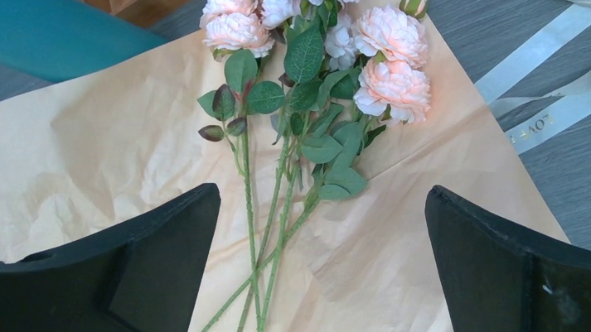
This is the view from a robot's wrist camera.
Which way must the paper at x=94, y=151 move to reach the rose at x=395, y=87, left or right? right
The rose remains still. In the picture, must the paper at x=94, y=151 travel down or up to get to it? up
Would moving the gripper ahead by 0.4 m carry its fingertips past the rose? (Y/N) Y
